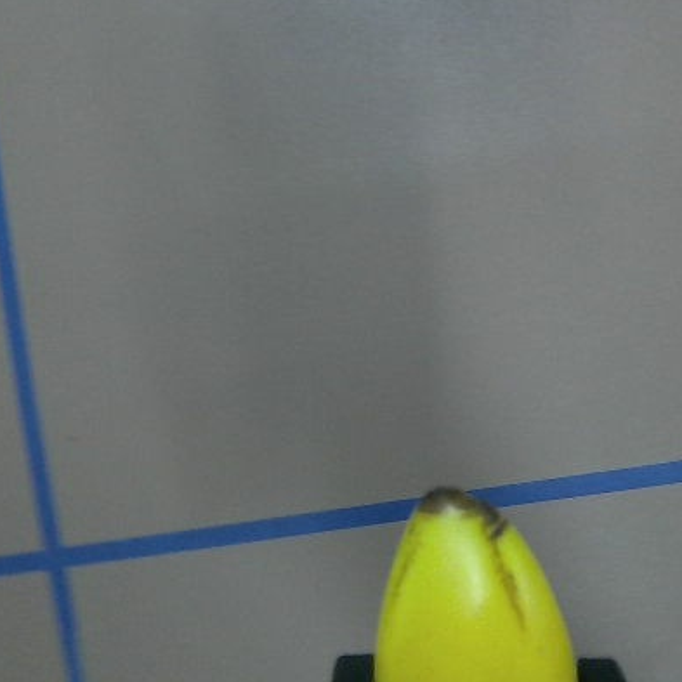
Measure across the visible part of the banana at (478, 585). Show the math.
Actual span ~ 4.2 cm
Endpoints: (387, 585), (549, 585)
Apparent span = 549 - 387 = 162 px
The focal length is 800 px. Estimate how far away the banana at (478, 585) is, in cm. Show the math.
Depth = focal length * actual span / apparent span = 800 * 4.2 / 162 = 20.7 cm
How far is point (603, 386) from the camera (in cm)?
37.7
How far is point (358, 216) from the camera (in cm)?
38.9
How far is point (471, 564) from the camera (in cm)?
20.0
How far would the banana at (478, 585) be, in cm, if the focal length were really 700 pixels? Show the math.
Depth = focal length * actual span / apparent span = 700 * 4.2 / 162 = 18.1 cm
